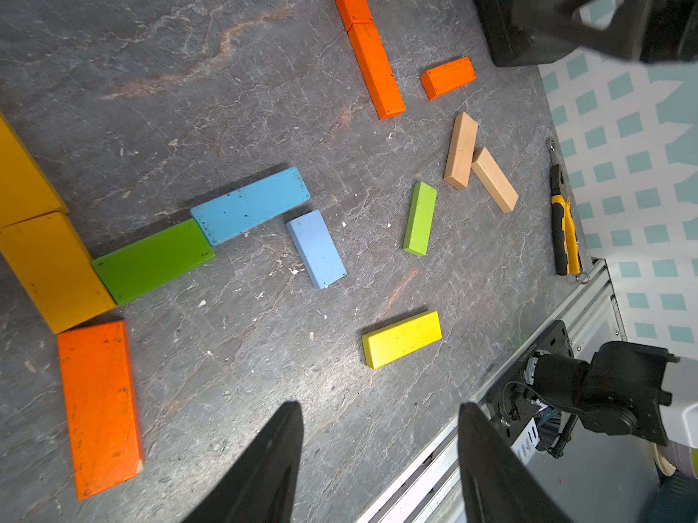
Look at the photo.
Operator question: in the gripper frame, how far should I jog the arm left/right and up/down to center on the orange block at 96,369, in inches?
Left 6.5 in and down 1.8 in.
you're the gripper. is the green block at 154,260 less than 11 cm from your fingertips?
No.
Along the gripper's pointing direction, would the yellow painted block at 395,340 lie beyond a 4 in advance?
Yes.
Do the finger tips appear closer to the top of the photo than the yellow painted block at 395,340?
No.
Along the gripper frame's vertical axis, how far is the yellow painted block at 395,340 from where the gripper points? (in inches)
Down 4.3 in.
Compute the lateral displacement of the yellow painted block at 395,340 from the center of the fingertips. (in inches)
Right 0.7 in.
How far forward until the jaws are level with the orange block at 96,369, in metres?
Roughly 0.062 m.
